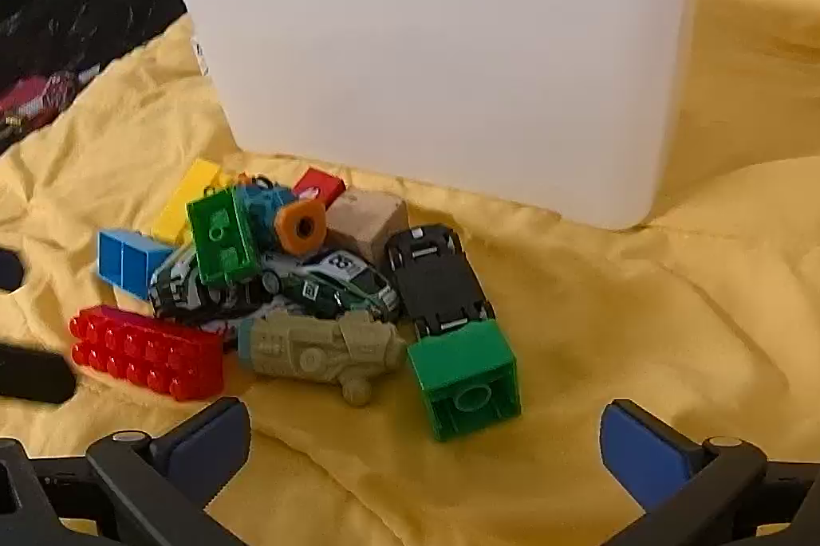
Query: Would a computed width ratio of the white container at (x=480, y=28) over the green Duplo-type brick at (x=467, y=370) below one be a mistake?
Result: yes
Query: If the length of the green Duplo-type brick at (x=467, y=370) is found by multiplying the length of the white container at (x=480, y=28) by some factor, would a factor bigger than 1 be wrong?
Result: yes
